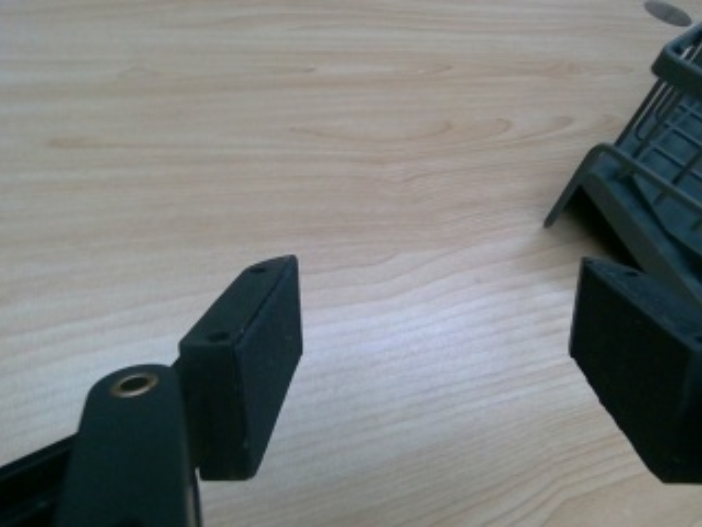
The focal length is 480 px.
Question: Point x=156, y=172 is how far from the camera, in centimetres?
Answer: Approx. 24.4 centimetres.

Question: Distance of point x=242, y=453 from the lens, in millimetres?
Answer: Approx. 73 millimetres.

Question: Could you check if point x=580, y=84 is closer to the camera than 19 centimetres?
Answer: No.

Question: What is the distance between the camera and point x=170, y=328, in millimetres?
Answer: Approx. 198 millimetres.

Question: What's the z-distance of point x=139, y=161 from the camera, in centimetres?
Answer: Approx. 24.7 centimetres.

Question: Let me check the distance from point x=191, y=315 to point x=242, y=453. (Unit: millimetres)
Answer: Approx. 139 millimetres.

